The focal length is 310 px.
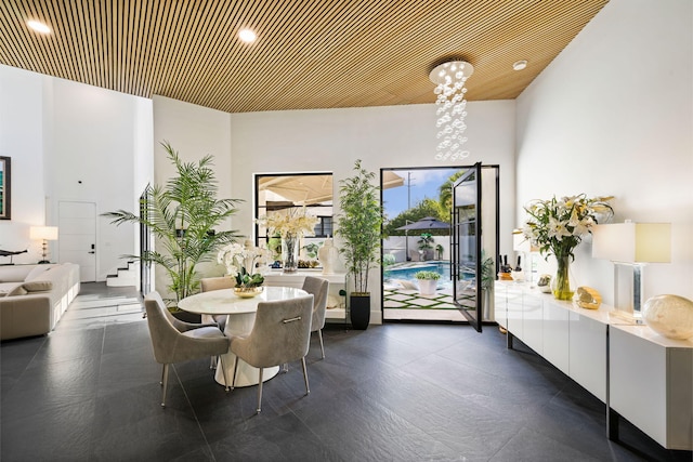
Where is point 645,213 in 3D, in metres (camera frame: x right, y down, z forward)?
(2.14, -0.12, 2.24)

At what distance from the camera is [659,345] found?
1.67 meters

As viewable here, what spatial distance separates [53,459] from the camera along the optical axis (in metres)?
1.82

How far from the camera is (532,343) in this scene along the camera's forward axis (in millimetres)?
2988

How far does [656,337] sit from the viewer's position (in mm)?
1776

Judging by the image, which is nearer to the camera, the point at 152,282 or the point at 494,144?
the point at 494,144

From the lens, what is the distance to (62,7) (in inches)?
102

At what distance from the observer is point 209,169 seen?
4.55m

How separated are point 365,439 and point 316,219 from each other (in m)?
2.77

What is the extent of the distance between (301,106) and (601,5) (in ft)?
11.4

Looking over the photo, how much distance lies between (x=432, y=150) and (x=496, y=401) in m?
3.26

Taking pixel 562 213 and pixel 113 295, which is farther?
pixel 113 295

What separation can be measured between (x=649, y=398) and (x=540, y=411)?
74 cm

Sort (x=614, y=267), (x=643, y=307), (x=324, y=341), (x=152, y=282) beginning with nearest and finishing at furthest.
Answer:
(x=643, y=307) → (x=614, y=267) → (x=324, y=341) → (x=152, y=282)

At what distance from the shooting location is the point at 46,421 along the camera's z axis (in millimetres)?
2174

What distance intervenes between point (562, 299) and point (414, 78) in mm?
2884

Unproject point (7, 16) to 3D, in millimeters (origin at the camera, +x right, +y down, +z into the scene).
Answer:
(-2906, -1835, 2676)

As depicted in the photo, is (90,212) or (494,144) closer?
(494,144)

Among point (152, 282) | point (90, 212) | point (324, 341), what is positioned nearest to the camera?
point (324, 341)

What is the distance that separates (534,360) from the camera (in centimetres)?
320

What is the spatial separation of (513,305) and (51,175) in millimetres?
10060

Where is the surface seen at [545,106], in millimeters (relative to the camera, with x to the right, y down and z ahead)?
(2299, -1441, 3617)

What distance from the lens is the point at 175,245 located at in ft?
13.7
